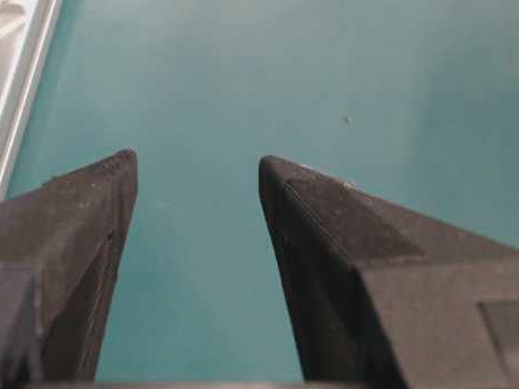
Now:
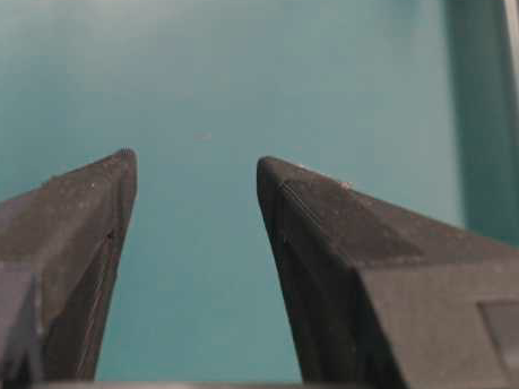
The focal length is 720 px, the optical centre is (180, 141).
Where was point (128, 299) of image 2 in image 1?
[265, 266]
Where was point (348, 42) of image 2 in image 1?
[493, 36]
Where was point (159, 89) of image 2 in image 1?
[301, 65]
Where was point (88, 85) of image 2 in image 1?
[231, 55]
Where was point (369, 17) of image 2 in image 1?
[514, 13]
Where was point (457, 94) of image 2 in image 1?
out of view
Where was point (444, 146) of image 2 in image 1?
out of view
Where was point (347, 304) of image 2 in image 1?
on the gripper
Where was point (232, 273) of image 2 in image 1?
hidden
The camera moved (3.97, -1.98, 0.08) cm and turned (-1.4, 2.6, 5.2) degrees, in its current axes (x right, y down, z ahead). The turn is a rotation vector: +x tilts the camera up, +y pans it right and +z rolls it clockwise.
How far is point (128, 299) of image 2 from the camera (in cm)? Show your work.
Match in image 1: (265, 266)
Lens distortion: small
Without the rotation = (265, 266) rotated by (1.4, -2.6, -5.2) degrees = (242, 241)
Shift in x = 242 − 128 = 114 px
Pixels from centre = 242 − 180 = 62 px
Depth = (focal length × move right − pixels from centre × move ahead) ÷ shift = (720 × 3.97 − 62 × 0.08) ÷ 114 = (2858.4 − 4.96) ÷ 114 = 2853.44 ÷ 114 = 25.0 cm
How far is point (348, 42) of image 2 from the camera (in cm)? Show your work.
Match in image 1: (493, 36)
Lens distortion: small
Without the rotation = (493, 36) rotated by (1.4, -2.6, -5.2) degrees = (445, -6)
Shift in x = 445 − 348 = 97 px
Pixels from centre = 445 − 180 = 265 px
Depth = (focal length × move right − pixels from centre × move ahead) ÷ shift = (720 × 3.97 − 265 × 0.08) ÷ 97 = (2858.4 − 21.2) ÷ 97 = 2837.2 ÷ 97 = 29.2 cm
